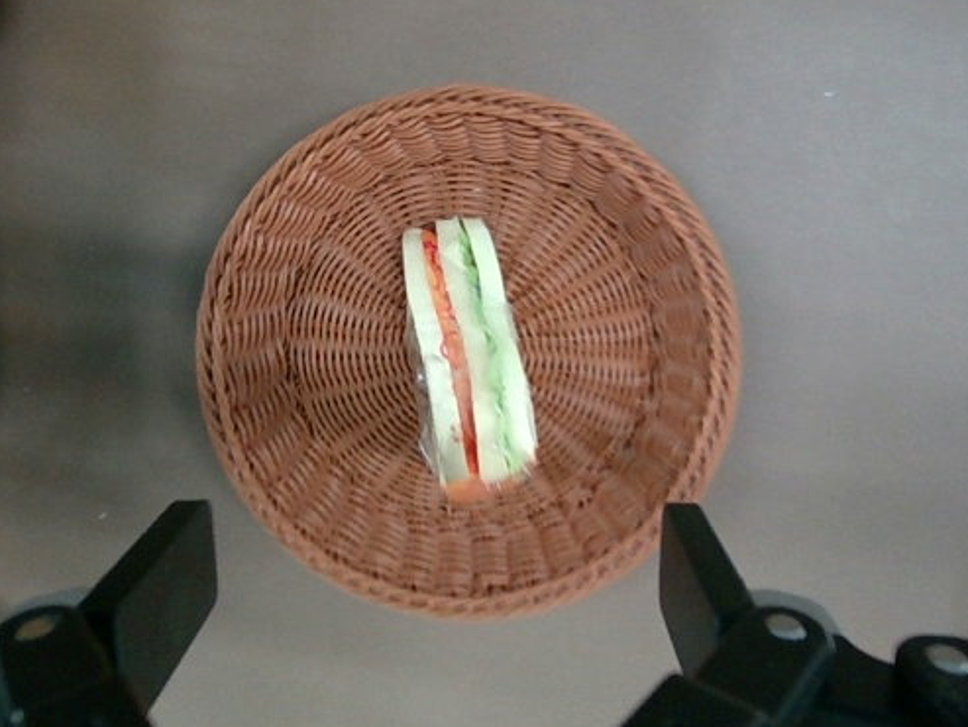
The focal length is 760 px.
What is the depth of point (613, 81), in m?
0.441
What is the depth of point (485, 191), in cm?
43.8
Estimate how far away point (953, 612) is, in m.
0.476
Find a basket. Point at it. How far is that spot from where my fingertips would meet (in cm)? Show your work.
Where the fingertips would meet: pixel (443, 513), depth ≈ 16.3 cm
Basket: pixel (289, 378), depth ≈ 46.0 cm
Forward = object depth − fingertip depth = 46.0 − 16.3 = 29.7 cm
Right of the fingertips ≈ -11.5 cm
Down from the fingertips ≈ 1.3 cm
Straight-line distance = √(forward² + right² + down²) = √(29.7² + (-11.5)² + 1.3²) = 31.9 cm
